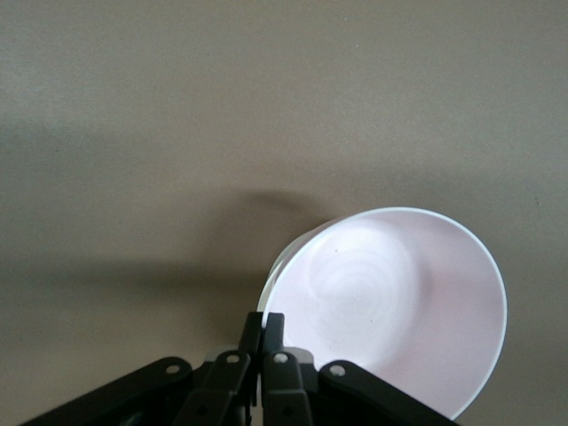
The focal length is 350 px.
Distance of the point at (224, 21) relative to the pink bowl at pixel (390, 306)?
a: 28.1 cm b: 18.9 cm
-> b: 18.9 cm
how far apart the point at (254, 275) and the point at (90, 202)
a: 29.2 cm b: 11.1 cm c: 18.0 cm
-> b: 11.1 cm
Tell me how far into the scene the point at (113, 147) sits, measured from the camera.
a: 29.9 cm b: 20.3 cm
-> b: 20.3 cm
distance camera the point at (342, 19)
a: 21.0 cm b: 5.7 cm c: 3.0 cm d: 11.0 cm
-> a: 21.0 cm
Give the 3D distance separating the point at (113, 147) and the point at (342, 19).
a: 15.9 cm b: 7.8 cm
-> a: 15.9 cm
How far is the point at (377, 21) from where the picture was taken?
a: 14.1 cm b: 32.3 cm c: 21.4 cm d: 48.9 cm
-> c: 21.4 cm
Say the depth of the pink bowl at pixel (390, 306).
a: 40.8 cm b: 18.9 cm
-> b: 18.9 cm
